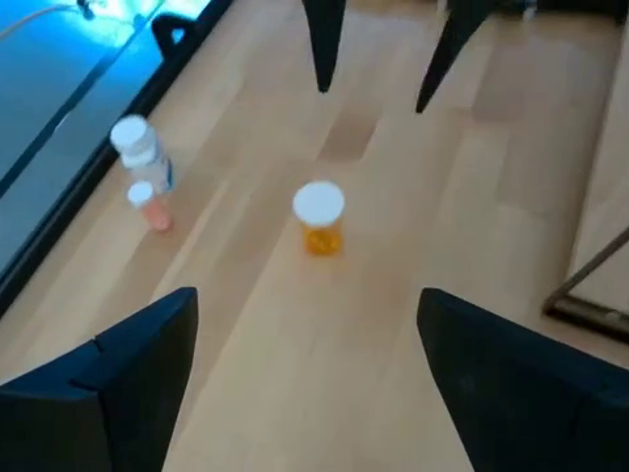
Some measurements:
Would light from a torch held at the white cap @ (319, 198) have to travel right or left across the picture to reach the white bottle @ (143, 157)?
left
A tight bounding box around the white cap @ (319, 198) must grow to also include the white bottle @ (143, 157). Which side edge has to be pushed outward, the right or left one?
left
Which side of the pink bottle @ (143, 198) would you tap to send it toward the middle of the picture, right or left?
left
